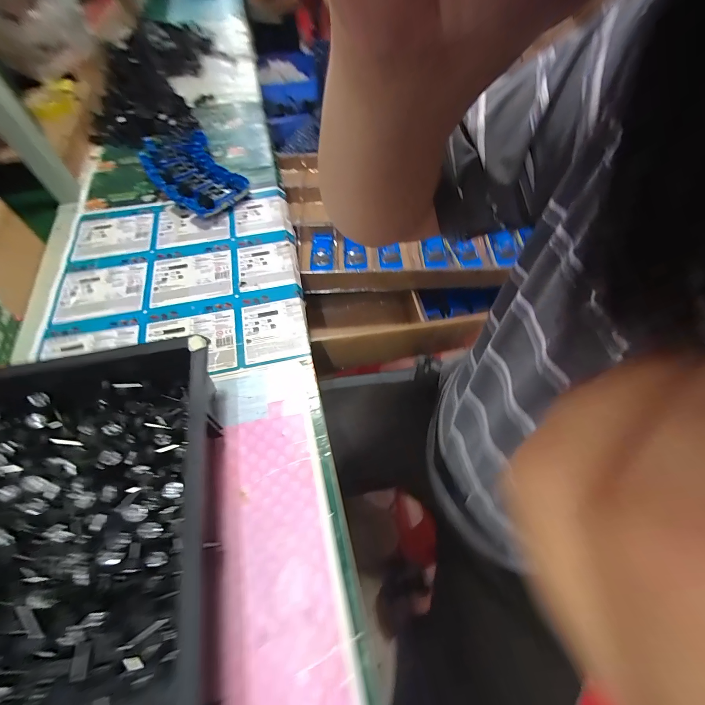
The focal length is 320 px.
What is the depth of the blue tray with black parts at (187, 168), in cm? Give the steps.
Opposite edges: (156, 137), (226, 211)
True size ~ 22.3 cm
Apparent size = sqrt((226 - 156)**2 + (211 - 137)**2) = 102 px
Depth = focal length * true size / apparent size = 320 * 22.3 / 102 = 70.0 cm
